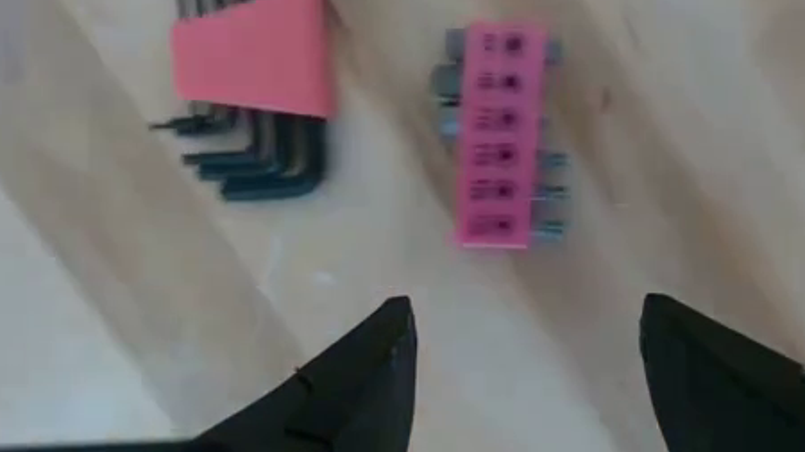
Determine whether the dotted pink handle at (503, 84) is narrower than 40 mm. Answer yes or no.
yes
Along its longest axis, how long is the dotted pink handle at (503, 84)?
48 mm
